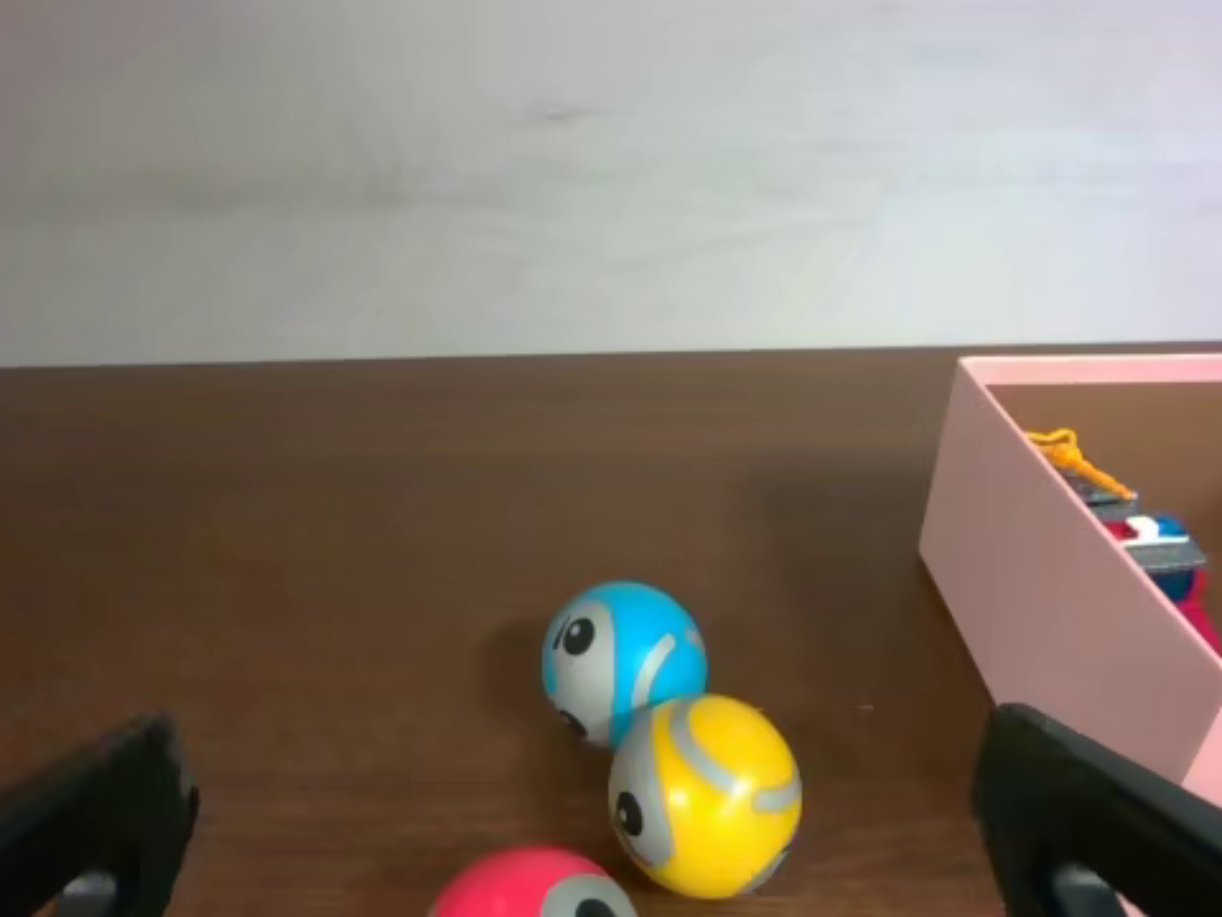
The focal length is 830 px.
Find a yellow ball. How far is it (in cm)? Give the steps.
Position in the image: (703, 773)
Endpoints: (609, 797), (800, 797)
Size in pixels = 800 − 609 = 191 px
Actual size ≈ 5.5 cm
Distance from the camera = focal length × actual size / size in pixels = 830 × 5.5 / 191 = 23.9 cm
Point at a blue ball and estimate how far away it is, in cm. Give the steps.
Position in the image: (625, 653)
Endpoints: (550, 700), (688, 614)
Size in pixels = √((688 − 550)² + (700 − 614)²) = 163 px
Actual size ≈ 5.7 cm
Distance from the camera = focal length × actual size / size in pixels = 830 × 5.7 / 163 = 29.0 cm
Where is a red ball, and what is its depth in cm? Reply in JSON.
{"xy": [528, 880], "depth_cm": 20.3}
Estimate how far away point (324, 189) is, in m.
0.572
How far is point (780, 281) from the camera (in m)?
0.602
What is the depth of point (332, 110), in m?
0.548
